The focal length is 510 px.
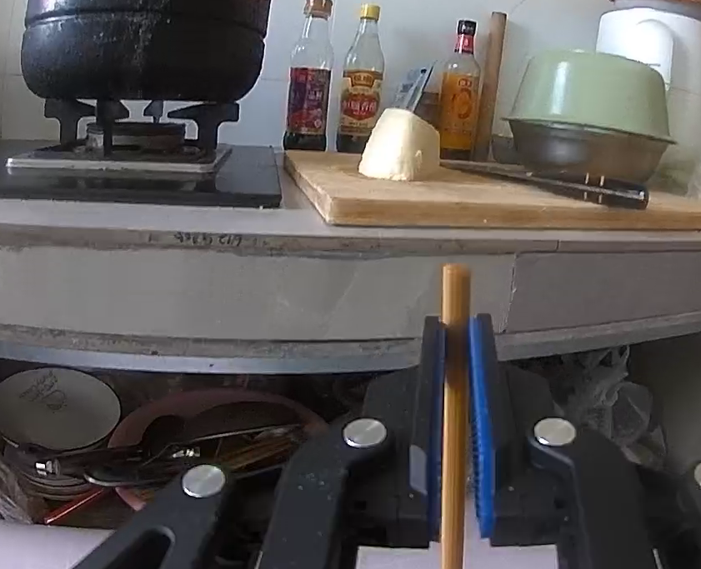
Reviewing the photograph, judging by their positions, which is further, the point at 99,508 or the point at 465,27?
the point at 465,27

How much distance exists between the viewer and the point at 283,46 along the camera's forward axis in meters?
0.77

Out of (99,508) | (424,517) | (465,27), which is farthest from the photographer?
(465,27)

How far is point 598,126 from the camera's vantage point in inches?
18.51

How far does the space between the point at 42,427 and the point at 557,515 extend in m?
0.70

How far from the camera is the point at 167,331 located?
0.981 feet

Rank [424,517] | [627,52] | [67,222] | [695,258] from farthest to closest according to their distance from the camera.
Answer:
[627,52], [695,258], [67,222], [424,517]

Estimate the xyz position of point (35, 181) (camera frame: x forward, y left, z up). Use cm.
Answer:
(35.1, 25.8, 7.0)

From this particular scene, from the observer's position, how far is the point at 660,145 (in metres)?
0.48

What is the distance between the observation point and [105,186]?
351mm

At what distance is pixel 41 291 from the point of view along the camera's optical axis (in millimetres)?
278

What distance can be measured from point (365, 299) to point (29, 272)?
0.21 meters

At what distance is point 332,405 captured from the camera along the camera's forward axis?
729mm

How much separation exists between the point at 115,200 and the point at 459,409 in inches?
11.66

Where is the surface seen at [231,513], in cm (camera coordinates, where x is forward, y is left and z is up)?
(7.2, 1.9, -3.5)

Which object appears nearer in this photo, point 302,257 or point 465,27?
point 302,257

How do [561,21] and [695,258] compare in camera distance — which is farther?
[561,21]

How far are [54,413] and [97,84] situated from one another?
0.47 metres

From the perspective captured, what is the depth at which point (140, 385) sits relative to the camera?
2.244 feet

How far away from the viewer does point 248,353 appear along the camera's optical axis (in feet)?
1.03

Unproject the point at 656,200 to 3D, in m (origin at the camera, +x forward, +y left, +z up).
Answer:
(0.441, -0.303, 0.078)

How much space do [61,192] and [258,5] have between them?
0.26 m

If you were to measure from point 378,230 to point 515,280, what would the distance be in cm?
9.8
